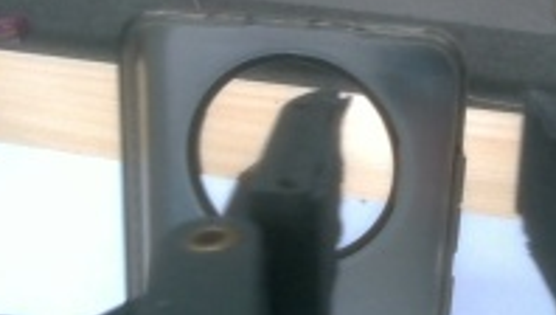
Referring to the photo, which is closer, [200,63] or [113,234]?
[200,63]

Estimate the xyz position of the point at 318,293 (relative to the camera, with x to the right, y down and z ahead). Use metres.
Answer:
(0.005, 0.017, 0.078)

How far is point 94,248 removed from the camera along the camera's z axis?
0.287 m

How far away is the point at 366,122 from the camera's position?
1.078 ft

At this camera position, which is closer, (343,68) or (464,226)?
(343,68)

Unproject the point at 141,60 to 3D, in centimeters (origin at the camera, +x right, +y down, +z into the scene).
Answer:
(-2.8, -2.1, 13.3)

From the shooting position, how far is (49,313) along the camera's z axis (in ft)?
0.875

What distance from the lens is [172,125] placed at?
13.7 cm

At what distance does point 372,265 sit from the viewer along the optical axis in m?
0.143

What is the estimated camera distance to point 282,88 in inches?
14.45

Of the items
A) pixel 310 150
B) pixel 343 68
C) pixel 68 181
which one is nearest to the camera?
pixel 310 150

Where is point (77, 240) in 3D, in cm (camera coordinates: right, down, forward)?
(-8.7, 3.6, 29.2)

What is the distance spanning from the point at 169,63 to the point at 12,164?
0.761 ft

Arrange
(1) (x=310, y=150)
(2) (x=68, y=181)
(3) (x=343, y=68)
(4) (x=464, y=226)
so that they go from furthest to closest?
(2) (x=68, y=181)
(4) (x=464, y=226)
(3) (x=343, y=68)
(1) (x=310, y=150)

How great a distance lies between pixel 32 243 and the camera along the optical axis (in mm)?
294

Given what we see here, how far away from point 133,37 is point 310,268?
0.077 meters

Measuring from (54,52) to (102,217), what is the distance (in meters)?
1.412

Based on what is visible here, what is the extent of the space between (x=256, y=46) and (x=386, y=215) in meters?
0.050

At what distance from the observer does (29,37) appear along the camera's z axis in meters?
1.660

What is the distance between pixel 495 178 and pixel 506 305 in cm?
7.3

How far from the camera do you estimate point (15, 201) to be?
31.3 centimetres

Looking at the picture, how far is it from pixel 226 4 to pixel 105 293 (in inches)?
59.50
